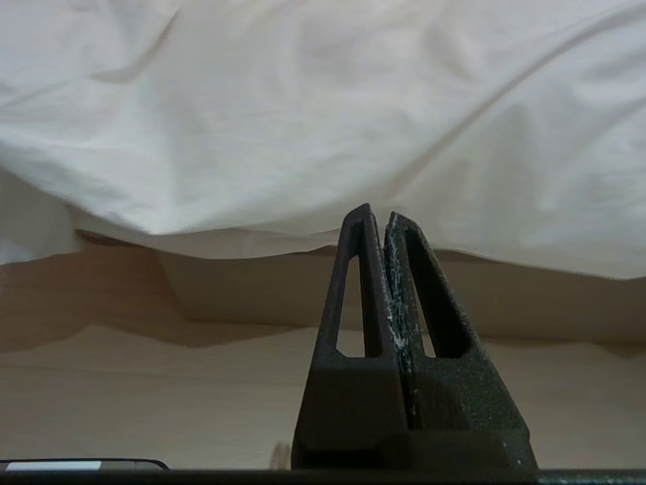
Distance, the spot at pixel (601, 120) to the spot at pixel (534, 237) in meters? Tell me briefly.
roughly 0.136 m
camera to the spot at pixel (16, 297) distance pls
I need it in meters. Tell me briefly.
The camera is 1.024 m from the spot at pixel (16, 297).
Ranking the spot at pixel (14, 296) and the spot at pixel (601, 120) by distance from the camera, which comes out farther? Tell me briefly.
The spot at pixel (14, 296) is farther.
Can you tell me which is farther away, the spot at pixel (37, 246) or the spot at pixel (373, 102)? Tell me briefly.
The spot at pixel (37, 246) is further away.
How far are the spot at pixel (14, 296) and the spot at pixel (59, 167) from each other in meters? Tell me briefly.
0.796 m
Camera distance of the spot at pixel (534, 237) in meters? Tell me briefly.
It's about 0.475 m away.
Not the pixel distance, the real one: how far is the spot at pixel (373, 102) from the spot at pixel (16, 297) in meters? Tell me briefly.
It's about 0.985 m.
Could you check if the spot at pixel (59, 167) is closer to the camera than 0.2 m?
nope
